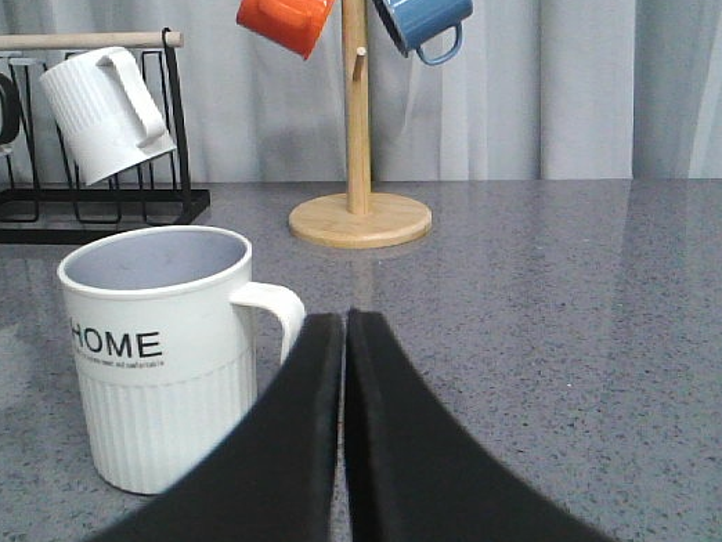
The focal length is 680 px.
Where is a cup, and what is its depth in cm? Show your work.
Position in the image: (107, 116)
Edge pixels: (80, 54), (130, 166)
Apparent size = sqrt((130 - 80)**2 + (166 - 54)**2) = 123 px
Physical size ~ 9.5 cm
Distance from the camera = focal length * physical size / apparent size = 680 * 9.5 / 123 = 52.5 cm
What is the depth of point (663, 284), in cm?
49.0
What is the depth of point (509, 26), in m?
0.72
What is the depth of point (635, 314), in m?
0.44
